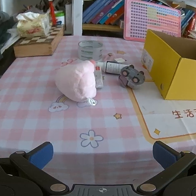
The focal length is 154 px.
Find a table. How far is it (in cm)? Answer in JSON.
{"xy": [31, 107], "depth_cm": 30.0}
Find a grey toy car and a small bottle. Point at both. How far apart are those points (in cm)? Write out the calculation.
Grey toy car: at (132, 76), depth ≈ 35.0 cm
Small bottle: at (110, 66), depth ≈ 40.2 cm
Difference in the image plane ≈ 6.1 cm
Depth difference = 40.2 - 35.0 = 5.2 cm
Straight-line distance = sqrt(difference in the image plane^2 + depth difference^2) = sqrt(6.1^2 + 5.2^2) = 8.0 cm
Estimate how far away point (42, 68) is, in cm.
42.0
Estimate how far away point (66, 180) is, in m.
0.276
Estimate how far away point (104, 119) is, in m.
0.296
